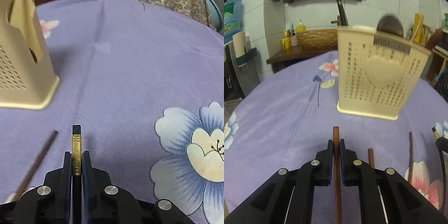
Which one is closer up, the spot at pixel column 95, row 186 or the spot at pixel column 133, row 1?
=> the spot at pixel column 95, row 186
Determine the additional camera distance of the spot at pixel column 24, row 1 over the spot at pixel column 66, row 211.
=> 65 mm
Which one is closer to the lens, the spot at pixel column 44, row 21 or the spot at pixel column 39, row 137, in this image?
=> the spot at pixel column 39, row 137
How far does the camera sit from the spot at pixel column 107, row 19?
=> 344 mm
